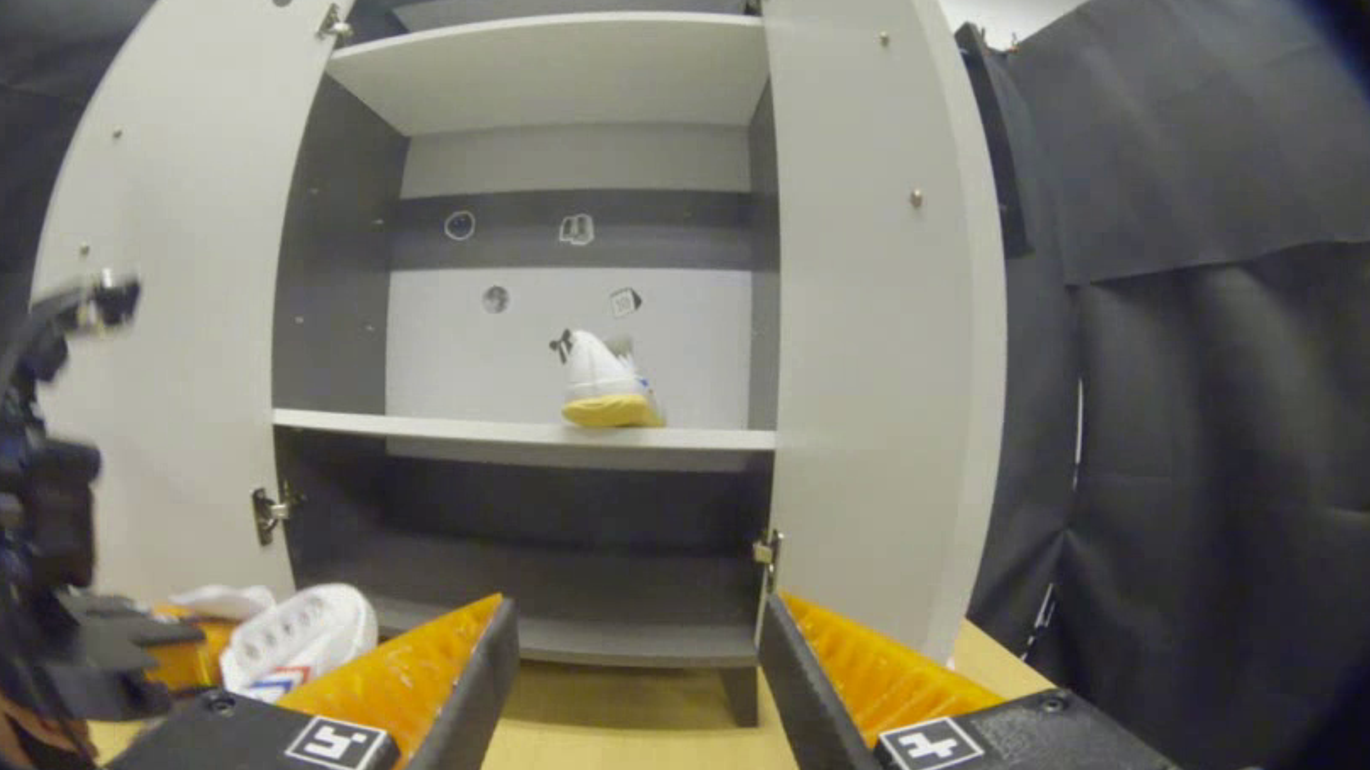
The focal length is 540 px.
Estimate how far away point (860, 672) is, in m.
0.10
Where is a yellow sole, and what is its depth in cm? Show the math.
Location: (618, 409)
Opposite edges: (562, 410), (653, 410)
Size in pixels = 653 - 562 = 91 px
True size ≈ 7.0 cm
Depth = focal length * true size / size in pixels = 540 * 7.0 / 91 = 41.5 cm
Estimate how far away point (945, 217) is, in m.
0.16
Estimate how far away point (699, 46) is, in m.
0.45
